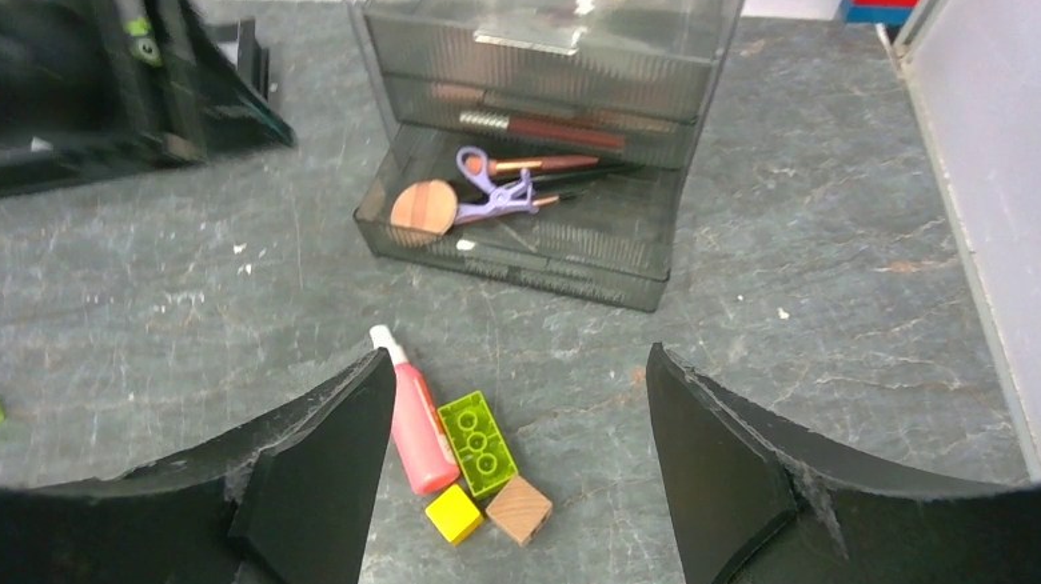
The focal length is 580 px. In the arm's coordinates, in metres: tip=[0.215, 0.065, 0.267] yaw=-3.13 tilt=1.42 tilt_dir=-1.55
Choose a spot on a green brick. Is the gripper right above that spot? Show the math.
Green brick: at (479, 447)
Spot straight below the gripper: (537, 517)
Error right in the image ~ -0.039 m
Error up in the image ~ 0.048 m
Image right, in the arm's axes = (cos(yaw), sin(yaw)) = (cos(-3.13), sin(-3.13)) = (-1.000, -0.012)
Image up, in the arm's axes = (-sin(yaw), cos(yaw)) = (0.012, -1.000)
Move = error right * image right + error up * image up = -0.039 * (-1.000, -0.012) + 0.048 * (0.012, -1.000) = (0.040, -0.048) m
Goal = tip + move = (0.215, 0.065) + (0.040, -0.048) = (0.255, 0.017) m
Distance to move = sqrt(0.040**2 + (-0.048)**2) = 0.062 m
Lined up (within 0.02 m)? 0.062 >= 0.02, so no
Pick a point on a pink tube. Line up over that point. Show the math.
Pink tube: at (417, 427)
Spot straight below the gripper: (537, 517)
Error right in the image ~ -0.078 m
Error up in the image ~ 0.056 m
Image right, in the arm's axes = (cos(yaw), sin(yaw)) = (cos(-3.13), sin(-3.13)) = (-1.000, -0.012)
Image up, in the arm's axes = (-sin(yaw), cos(yaw)) = (0.012, -1.000)
Move = error right * image right + error up * image up = -0.078 * (-1.000, -0.012) + 0.056 * (0.012, -1.000) = (0.079, -0.055) m
Goal = tip + move = (0.215, 0.065) + (0.079, -0.055) = (0.294, 0.010) m
Distance to move = sqrt(0.079**2 + (-0.055)**2) = 0.096 m
Lined up already (within 0.02 m)? 0.096 >= 0.02, so no
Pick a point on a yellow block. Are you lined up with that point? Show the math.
Yellow block: at (451, 511)
Spot straight below the gripper: (537, 517)
Error right in the image ~ -0.053 m
Error up in the image ~ 0.005 m
Image right, in the arm's axes = (cos(yaw), sin(yaw)) = (cos(-3.13), sin(-3.13)) = (-1.000, -0.012)
Image up, in the arm's axes = (-sin(yaw), cos(yaw)) = (0.012, -1.000)
Move = error right * image right + error up * image up = -0.053 * (-1.000, -0.012) + 0.005 * (0.012, -1.000) = (0.053, -0.004) m
Goal = tip + move = (0.215, 0.065) + (0.053, -0.004) = (0.268, 0.061) m
Distance to move = sqrt(0.053**2 + (-0.004)**2) = 0.053 m
Lined up (within 0.02 m)? 0.053 >= 0.02, so no
